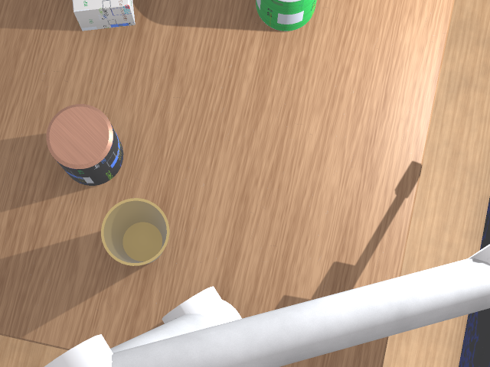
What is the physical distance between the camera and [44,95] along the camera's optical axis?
50.12 inches

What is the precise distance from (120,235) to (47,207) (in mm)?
99

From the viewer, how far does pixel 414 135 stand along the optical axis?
1264mm

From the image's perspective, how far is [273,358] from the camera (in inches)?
35.92

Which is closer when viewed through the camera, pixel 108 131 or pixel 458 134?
pixel 108 131

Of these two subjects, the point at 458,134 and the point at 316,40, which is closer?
the point at 316,40

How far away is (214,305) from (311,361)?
188mm

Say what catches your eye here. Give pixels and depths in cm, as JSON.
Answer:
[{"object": "cup", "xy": [135, 232], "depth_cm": 123.8}]

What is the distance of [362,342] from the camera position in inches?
37.07

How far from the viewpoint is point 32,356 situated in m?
1.894

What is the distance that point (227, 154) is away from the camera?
126.0cm

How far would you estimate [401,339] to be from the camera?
190.1 centimetres

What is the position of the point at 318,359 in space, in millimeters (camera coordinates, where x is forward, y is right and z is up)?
(1215, 86, -205)

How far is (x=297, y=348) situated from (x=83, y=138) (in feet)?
1.241

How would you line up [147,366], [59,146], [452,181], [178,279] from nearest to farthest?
[147,366] < [59,146] < [178,279] < [452,181]

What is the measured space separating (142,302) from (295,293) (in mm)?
180

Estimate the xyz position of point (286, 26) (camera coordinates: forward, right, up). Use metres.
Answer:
(1.266, 0.051, 0.191)

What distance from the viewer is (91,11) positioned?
1224mm
